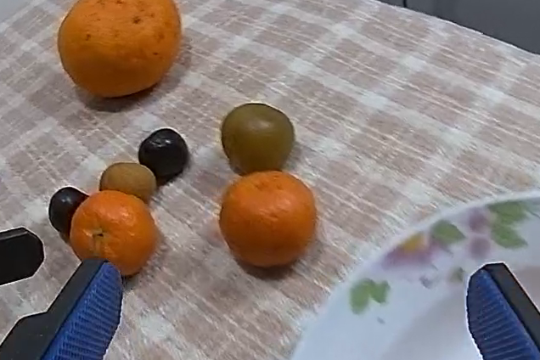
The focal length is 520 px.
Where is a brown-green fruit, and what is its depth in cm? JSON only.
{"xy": [255, 134], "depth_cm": 23.2}
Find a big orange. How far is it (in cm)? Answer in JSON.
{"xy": [118, 38], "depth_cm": 26.6}
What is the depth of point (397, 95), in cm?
27.2
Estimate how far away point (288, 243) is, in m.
0.196
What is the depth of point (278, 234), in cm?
19.4
